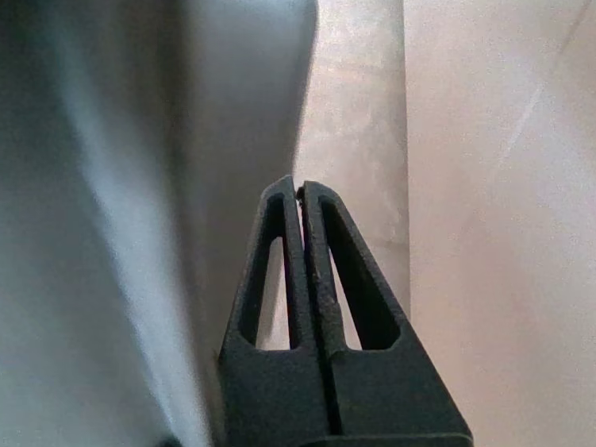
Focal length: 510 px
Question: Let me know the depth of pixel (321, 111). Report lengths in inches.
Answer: ~49.0 inches

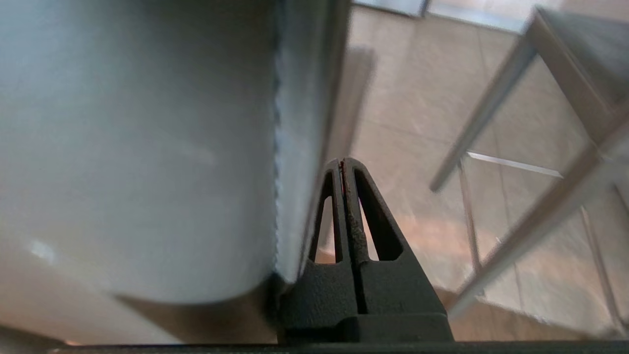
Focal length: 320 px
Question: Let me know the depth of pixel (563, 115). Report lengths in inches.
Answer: ~58.5 inches

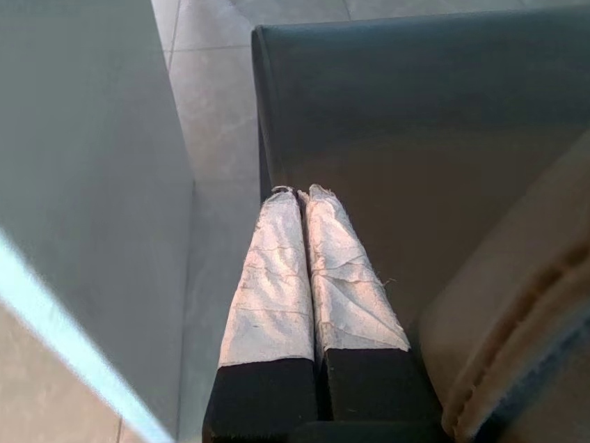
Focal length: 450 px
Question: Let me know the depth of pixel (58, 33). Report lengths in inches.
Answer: ~14.6 inches

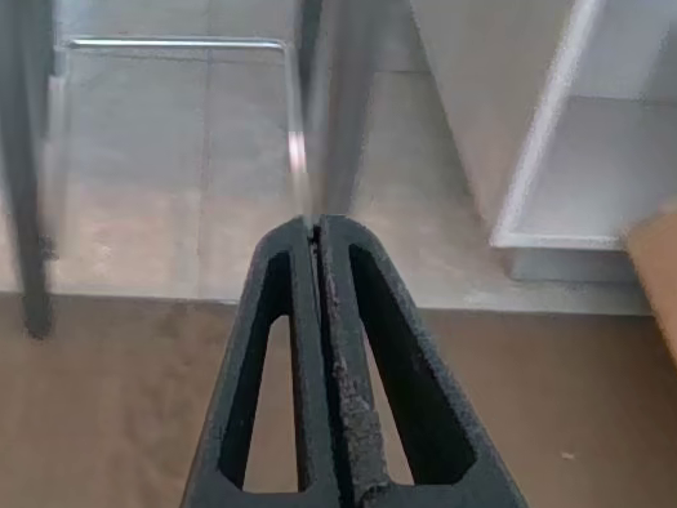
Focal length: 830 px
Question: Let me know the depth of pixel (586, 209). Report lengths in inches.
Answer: ~43.5 inches

